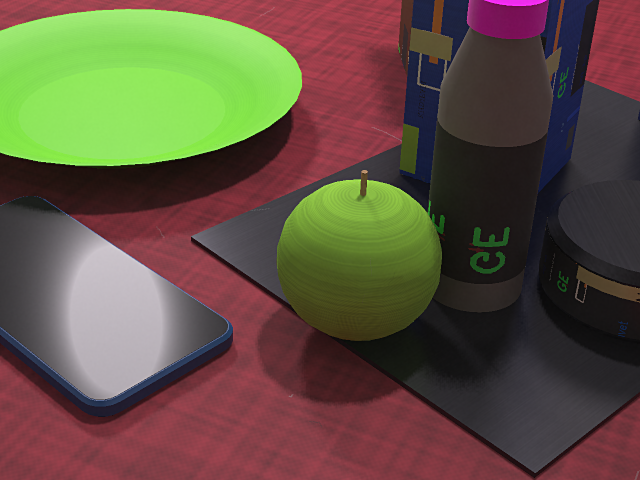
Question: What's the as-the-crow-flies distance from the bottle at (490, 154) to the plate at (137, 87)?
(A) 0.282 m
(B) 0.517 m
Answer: (A)

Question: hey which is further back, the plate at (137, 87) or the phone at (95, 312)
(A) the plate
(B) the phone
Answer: (A)

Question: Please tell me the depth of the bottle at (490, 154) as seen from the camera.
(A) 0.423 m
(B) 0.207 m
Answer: (A)

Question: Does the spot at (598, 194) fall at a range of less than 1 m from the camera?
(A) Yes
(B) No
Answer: (A)

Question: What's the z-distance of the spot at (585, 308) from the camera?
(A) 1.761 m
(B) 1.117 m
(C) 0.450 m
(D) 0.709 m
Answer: (C)

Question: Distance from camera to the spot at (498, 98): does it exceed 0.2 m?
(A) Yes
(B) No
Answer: (A)

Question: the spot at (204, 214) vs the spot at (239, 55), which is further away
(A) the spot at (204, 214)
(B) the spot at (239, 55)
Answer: (B)

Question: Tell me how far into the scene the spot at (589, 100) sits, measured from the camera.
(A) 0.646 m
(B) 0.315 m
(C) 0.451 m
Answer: (A)

